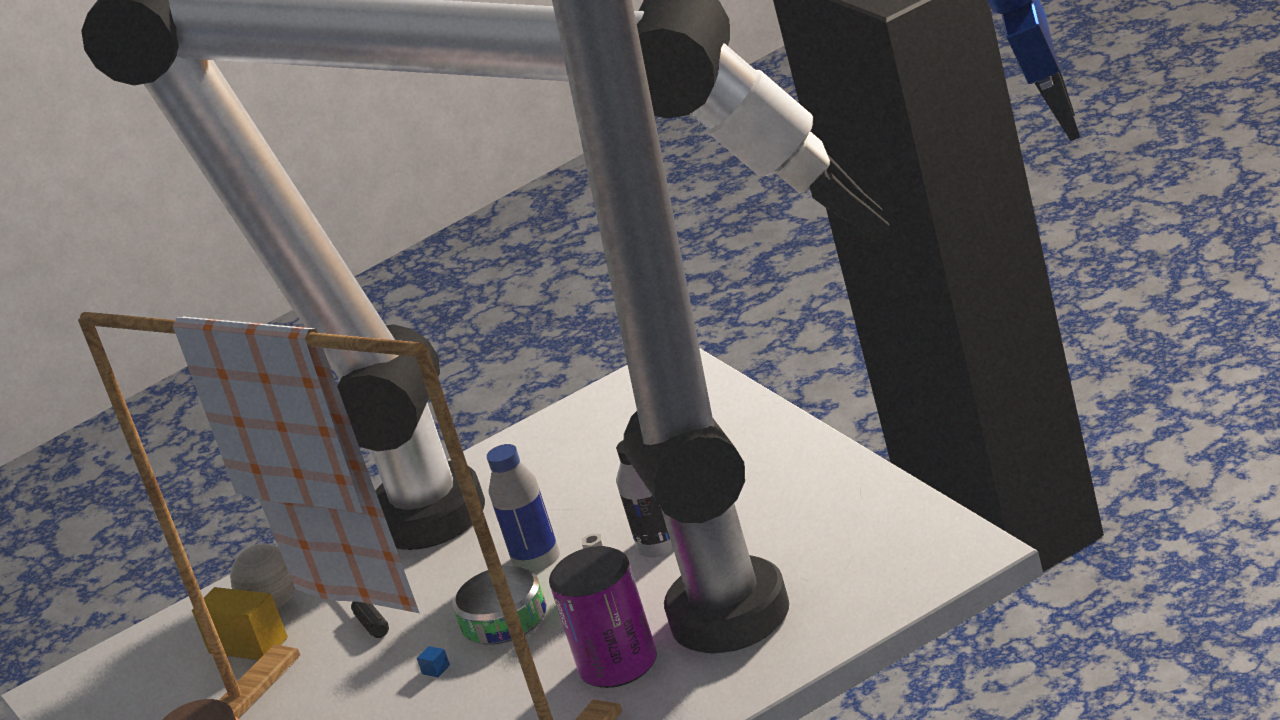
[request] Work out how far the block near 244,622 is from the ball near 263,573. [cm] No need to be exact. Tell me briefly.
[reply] Looks like 7 cm.
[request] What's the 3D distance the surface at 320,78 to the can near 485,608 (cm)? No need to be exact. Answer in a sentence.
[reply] The distance is about 289 cm.
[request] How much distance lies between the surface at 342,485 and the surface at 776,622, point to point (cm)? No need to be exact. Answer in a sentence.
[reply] That's roughly 43 cm.
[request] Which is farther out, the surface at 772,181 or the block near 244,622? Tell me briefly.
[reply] the surface at 772,181
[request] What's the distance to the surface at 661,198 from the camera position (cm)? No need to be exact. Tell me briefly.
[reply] Around 249 cm.
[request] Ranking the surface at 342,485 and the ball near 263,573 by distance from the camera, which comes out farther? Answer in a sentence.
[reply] The ball near 263,573 is the farther one.
